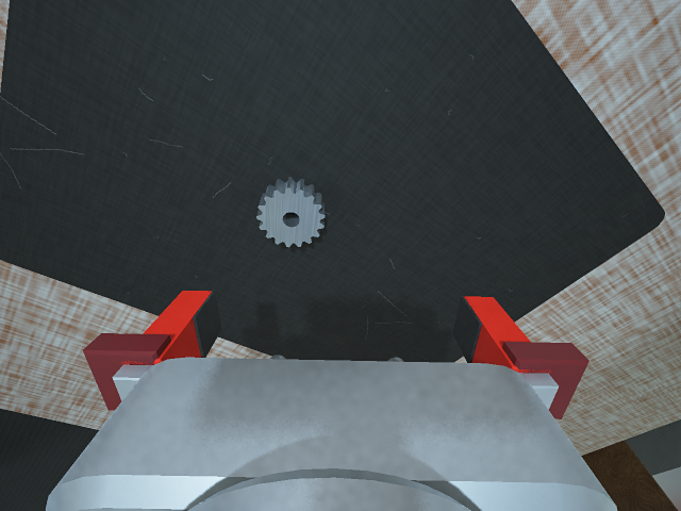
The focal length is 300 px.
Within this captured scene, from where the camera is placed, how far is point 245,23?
0.162 meters

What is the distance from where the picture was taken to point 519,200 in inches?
9.36

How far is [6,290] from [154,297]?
0.120 meters

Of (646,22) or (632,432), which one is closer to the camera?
(646,22)

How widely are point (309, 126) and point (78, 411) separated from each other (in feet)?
1.497

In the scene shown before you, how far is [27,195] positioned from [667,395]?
80.5 cm

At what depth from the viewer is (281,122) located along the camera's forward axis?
19.2cm

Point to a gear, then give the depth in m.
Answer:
(294, 202), 0.205 m

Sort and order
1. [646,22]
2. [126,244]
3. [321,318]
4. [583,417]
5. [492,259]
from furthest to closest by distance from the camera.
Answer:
[583,417] > [321,318] > [492,259] > [126,244] > [646,22]

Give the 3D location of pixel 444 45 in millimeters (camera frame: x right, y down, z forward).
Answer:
(60, -121, 173)

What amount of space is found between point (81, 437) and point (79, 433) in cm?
4.0

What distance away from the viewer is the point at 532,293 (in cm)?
30.2

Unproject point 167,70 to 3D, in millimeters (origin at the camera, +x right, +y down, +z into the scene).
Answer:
(-99, -105, 172)

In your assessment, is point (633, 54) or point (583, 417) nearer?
point (633, 54)

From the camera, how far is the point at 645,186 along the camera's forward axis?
238 millimetres

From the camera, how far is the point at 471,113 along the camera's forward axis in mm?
196

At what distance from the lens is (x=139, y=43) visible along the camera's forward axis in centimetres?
16.3

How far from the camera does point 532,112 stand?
199 mm
